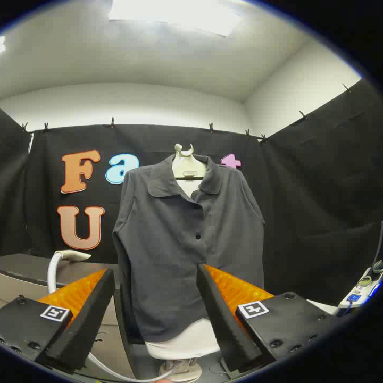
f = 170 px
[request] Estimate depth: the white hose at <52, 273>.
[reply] 1.1 feet
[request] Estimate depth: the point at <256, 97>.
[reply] 8.1 feet
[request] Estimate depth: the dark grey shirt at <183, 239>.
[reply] 1.6 feet
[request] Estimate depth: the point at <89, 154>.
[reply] 3.5 feet
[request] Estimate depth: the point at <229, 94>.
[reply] 8.7 feet
